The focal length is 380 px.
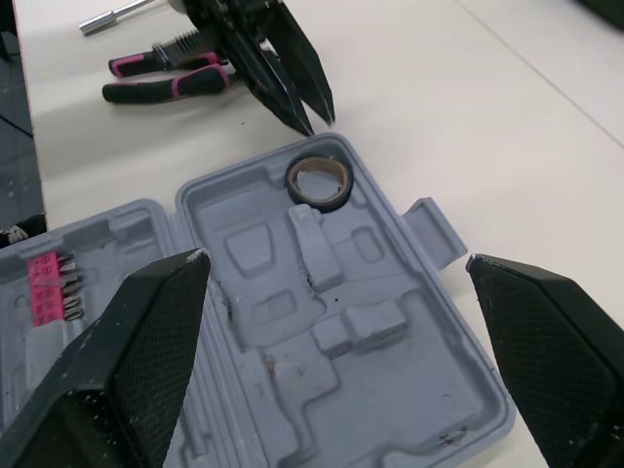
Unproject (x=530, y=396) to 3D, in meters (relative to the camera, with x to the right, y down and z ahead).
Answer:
(0.044, 0.031, 0.075)

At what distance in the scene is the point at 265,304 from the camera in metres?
0.220

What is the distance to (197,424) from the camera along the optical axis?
0.598 feet

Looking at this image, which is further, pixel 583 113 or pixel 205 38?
pixel 583 113

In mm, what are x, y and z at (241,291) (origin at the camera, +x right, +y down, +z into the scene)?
(-41, 31, 224)

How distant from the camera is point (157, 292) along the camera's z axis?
0.070 m

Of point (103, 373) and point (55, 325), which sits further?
point (55, 325)

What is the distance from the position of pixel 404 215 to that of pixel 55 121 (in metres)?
0.288

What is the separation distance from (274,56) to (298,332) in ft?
0.516

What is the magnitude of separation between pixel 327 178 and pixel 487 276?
0.167 meters

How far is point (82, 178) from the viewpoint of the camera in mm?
277

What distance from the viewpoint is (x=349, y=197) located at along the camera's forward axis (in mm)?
244

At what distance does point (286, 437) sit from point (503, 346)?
12.5 centimetres

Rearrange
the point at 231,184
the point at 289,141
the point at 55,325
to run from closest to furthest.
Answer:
the point at 55,325 → the point at 231,184 → the point at 289,141

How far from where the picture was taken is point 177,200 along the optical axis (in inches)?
9.25

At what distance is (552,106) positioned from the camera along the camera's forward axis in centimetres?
29.1

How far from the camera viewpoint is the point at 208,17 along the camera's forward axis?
0.216 metres
